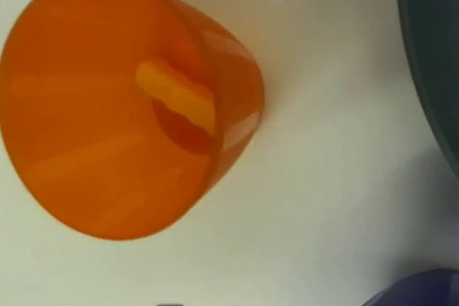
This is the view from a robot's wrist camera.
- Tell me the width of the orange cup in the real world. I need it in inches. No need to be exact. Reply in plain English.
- 3 inches or so.
